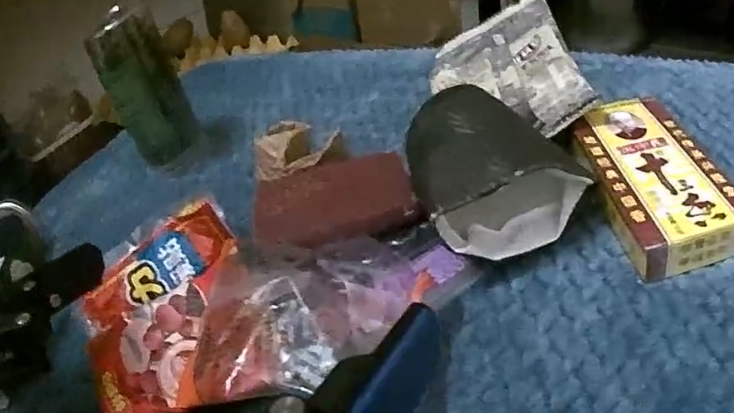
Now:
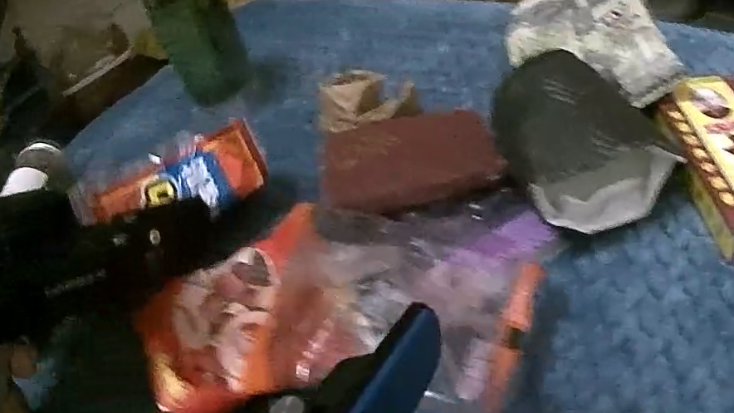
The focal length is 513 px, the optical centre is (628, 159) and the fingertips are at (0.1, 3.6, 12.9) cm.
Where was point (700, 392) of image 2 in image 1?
[612, 410]
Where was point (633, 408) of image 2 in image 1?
out of view
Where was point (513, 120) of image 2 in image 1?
[420, 155]
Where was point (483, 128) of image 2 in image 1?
[403, 168]
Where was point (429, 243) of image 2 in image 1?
[351, 278]
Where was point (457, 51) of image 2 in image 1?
[388, 98]
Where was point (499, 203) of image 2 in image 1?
[416, 238]
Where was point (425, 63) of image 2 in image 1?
[358, 112]
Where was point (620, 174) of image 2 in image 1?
[531, 200]
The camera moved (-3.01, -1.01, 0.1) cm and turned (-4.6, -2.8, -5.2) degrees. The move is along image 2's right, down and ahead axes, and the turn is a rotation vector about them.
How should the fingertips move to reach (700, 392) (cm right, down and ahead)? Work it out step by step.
Same point in image 1: (612, 410)
Lens distortion: too large to triangulate
Depth: about 16.8 cm
Right of the camera: about 2.6 cm
Down from the camera: about 8.3 cm
From the fingertips = (right, down, depth) - fingertips = (2.6, 8.3, 16.8) - (0.1, 3.6, 12.9) = (2.5, 4.7, 3.9) cm
Between the fingers? no
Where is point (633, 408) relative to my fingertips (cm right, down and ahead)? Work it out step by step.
Same point in image 1: out of view, so can't triangulate
Depth: about 16.2 cm
Right of the camera: about 0.2 cm
Down from the camera: about 8.6 cm
From the fingertips = (right, down, depth) - fingertips = (0.2, 8.6, 16.2) - (0.1, 3.6, 12.9) = (0.1, 5.0, 3.3) cm
Between the fingers? no
